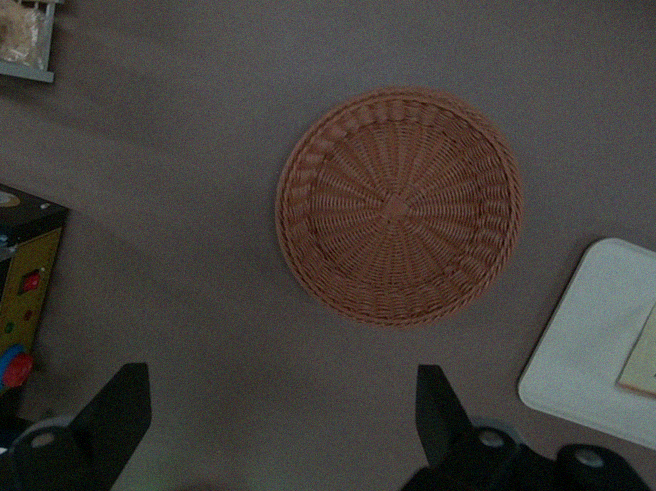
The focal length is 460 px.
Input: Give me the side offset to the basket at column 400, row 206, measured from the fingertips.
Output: right by 11.6 centimetres
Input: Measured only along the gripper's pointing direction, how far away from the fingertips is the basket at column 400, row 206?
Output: 42.5 centimetres
